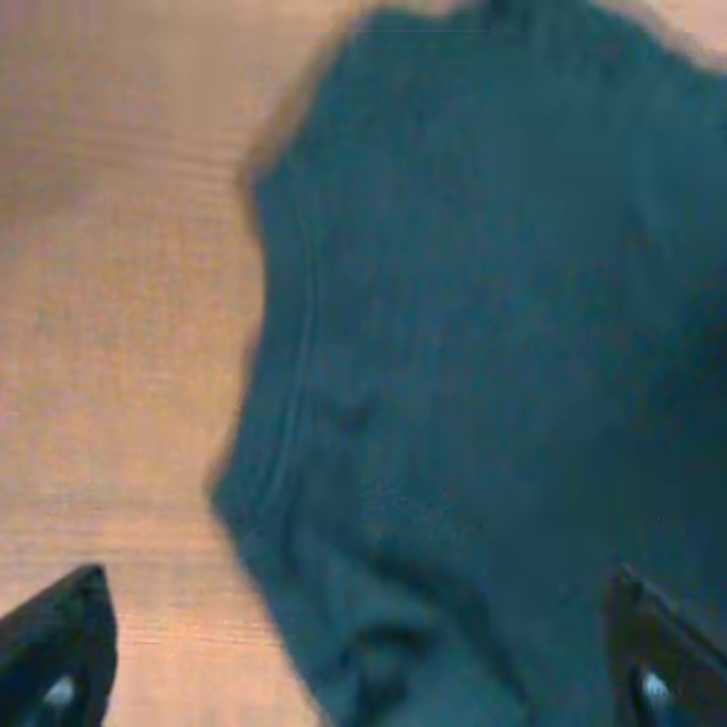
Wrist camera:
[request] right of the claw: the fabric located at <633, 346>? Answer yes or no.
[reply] yes
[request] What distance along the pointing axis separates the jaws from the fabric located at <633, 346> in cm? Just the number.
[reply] 20.7
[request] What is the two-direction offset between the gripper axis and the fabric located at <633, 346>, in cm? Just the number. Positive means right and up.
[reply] 12.6, -5.4
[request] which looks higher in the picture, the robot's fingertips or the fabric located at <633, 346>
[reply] the fabric located at <633, 346>
